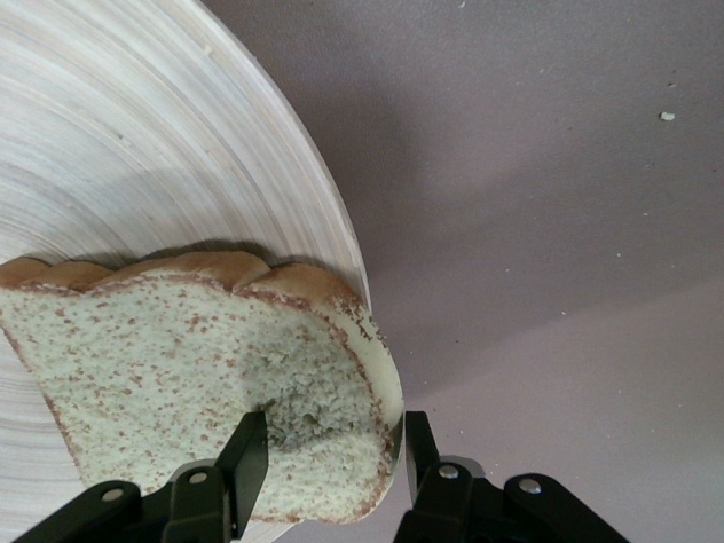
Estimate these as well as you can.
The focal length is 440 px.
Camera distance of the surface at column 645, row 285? 19.0 cm.
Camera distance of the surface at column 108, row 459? 17.6 cm.
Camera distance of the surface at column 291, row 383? 14.3 cm.
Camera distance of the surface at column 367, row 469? 15.2 cm.
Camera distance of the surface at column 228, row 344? 14.2 cm.
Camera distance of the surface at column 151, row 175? 14.8 cm.
